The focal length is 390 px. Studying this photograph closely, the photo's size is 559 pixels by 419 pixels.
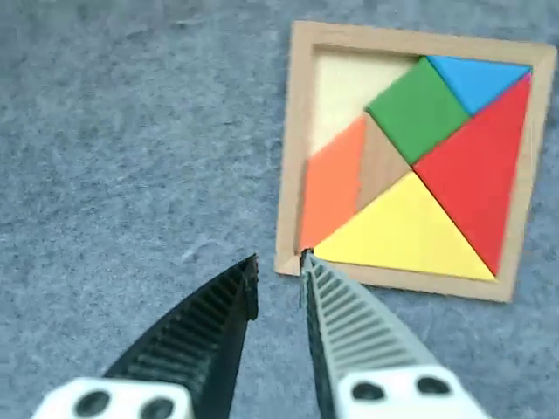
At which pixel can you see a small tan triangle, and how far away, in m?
(380, 167), 0.192 m

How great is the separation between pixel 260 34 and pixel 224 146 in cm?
5.7

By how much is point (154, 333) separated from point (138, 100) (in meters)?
0.142

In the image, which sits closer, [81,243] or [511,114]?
[511,114]

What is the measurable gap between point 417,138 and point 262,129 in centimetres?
7.5

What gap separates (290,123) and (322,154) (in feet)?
0.073

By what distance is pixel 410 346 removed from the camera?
8.6cm

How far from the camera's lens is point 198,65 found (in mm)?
196

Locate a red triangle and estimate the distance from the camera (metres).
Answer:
(476, 175), 0.188 metres

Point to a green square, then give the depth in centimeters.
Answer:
(419,108), 18.5 centimeters

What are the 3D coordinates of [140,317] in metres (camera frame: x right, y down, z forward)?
(-0.076, 0.059, 0.219)

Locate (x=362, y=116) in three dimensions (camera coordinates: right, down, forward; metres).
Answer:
(0.041, -0.046, 0.192)

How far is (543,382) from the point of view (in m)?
0.213

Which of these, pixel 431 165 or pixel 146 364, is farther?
pixel 431 165

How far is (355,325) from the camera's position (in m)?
0.095

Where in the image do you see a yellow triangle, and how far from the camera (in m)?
(406, 230), 0.195 m

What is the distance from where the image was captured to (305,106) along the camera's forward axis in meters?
0.193

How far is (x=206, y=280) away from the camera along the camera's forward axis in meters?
0.214

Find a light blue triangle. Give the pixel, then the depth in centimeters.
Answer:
[476, 78], 18.1 centimeters

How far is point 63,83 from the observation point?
200 mm

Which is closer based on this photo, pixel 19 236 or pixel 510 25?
pixel 510 25

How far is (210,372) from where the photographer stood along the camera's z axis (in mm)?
84
